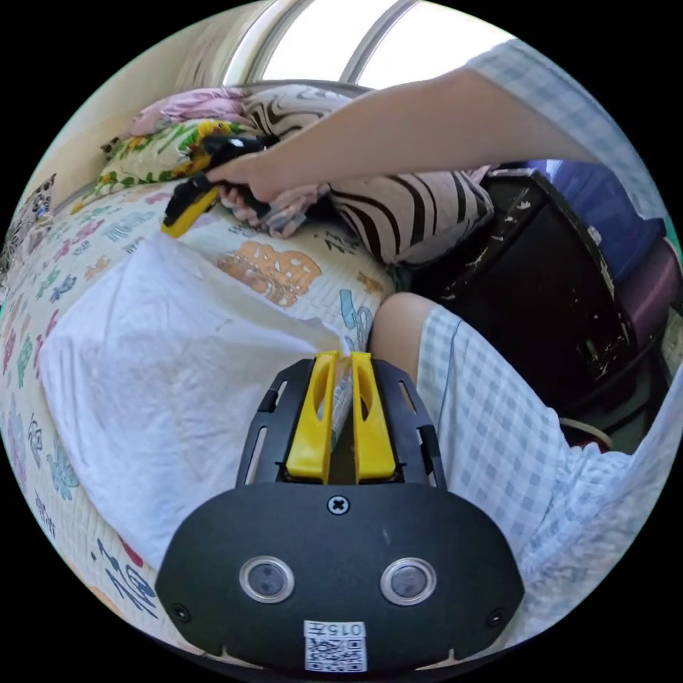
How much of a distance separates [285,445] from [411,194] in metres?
0.393

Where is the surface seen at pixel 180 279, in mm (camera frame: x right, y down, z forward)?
(-216, -91, 202)

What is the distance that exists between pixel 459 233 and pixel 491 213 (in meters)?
0.108

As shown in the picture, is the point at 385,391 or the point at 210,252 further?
the point at 210,252

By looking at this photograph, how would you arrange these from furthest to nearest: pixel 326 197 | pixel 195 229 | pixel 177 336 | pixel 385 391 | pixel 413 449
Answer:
1. pixel 326 197
2. pixel 195 229
3. pixel 177 336
4. pixel 385 391
5. pixel 413 449

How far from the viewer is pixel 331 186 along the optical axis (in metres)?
0.355

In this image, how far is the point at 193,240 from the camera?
0.916 feet

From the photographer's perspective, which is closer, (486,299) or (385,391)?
(385,391)

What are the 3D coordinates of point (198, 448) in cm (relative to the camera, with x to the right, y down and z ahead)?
(-12.7, 8.7, 13.5)

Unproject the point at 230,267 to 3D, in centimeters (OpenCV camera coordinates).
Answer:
(-18.1, -13.1, 27.5)

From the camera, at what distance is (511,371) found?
6.94 inches

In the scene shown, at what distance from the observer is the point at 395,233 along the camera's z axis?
32.1 cm

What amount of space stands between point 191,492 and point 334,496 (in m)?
0.167

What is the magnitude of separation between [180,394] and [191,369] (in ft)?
0.090

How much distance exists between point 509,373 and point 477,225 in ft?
1.023

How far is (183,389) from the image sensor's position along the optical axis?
154 mm

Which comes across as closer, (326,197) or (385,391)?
(385,391)

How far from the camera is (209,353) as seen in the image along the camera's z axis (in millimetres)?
179

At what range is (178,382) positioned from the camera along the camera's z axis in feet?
0.507

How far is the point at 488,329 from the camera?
33.2 centimetres

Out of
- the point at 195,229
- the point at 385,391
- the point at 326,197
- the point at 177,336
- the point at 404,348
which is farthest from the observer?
the point at 326,197

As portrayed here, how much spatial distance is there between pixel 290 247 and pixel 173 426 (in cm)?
34.9

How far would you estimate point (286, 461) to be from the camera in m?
0.063
